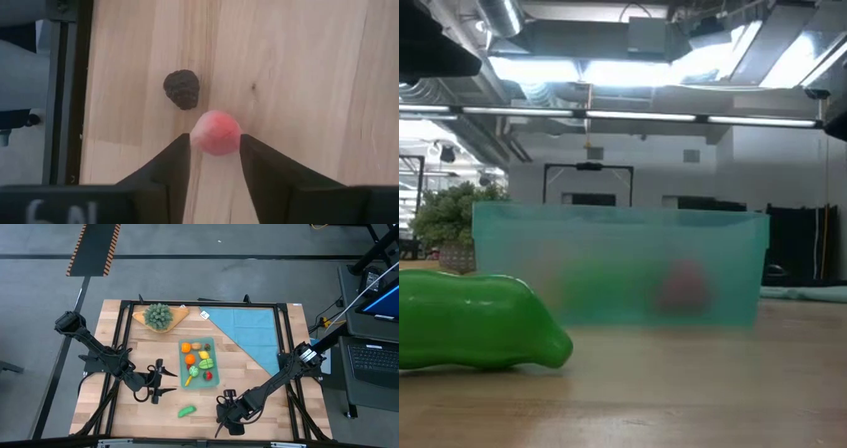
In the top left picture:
1. Fingertips to the small pink fruit seen at (214, 132), what's the distance?
1.3 centimeters
2. how much do we translate the arm in the plane perpendicular to the gripper's axis to target the dark berry seen at (181, 88)
left by 2.1 centimeters; up by 2.5 centimeters
3. 6 centimeters forward along the gripper axis — would that still leave it short of the dark berry seen at (181, 88)? Return a boolean.
false
